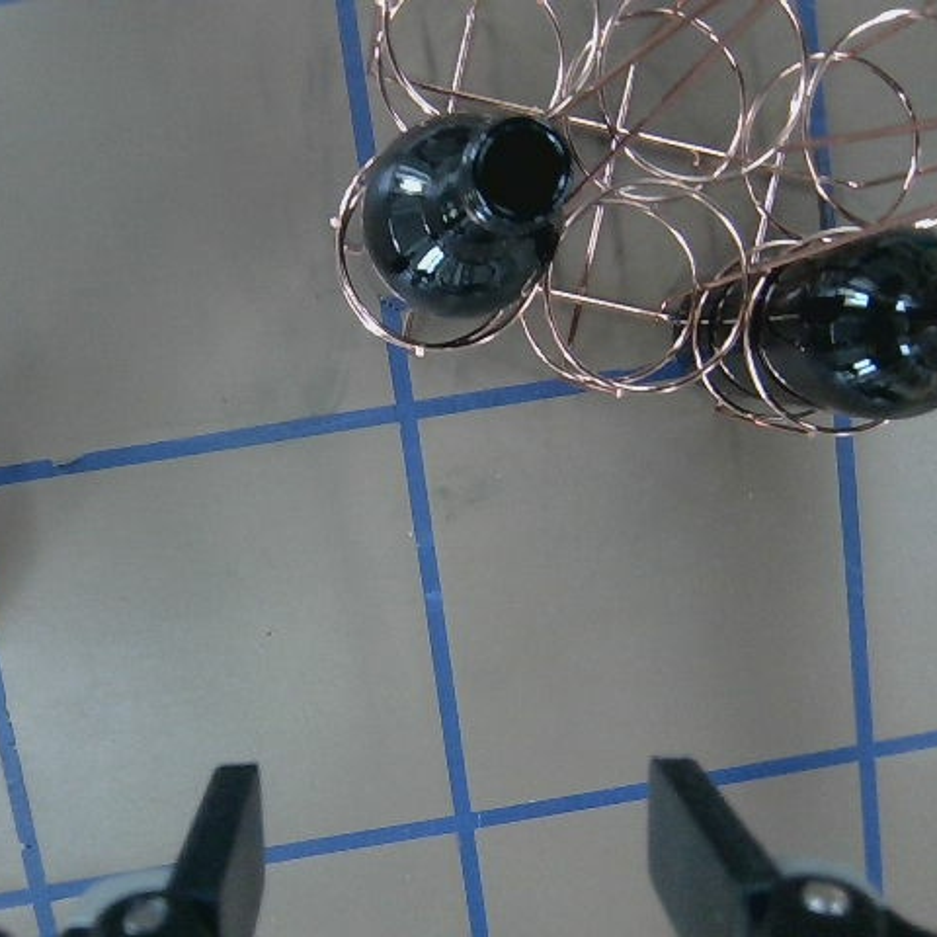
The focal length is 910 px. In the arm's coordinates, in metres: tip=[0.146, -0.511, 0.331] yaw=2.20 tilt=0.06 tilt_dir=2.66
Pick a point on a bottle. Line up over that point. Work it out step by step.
Bottle: at (465, 194)
Spot straight below the gripper: (375, 523)
Offset right in the image ≈ 0.016 m
Offset up in the image ≈ 0.122 m
Image right, in the arm's axes = (cos(yaw), sin(yaw)) = (cos(2.20), sin(2.20)) = (-0.589, 0.808)
Image up, in the arm's axes = (-sin(yaw), cos(yaw)) = (-0.808, -0.589)
Move = offset right × image right + offset up × image up = 0.016 × (-0.589, 0.808) + 0.122 × (-0.808, -0.589) = (-0.108, -0.059) m
Target = tip + move = (0.146, -0.511) + (-0.108, -0.059) = (0.038, -0.570) m
Length of the move = √((-0.108)² + (-0.059)²) = 0.123 m
Lined up before the move (within 0.02 m)? 0.123 ≥ 0.02, so no
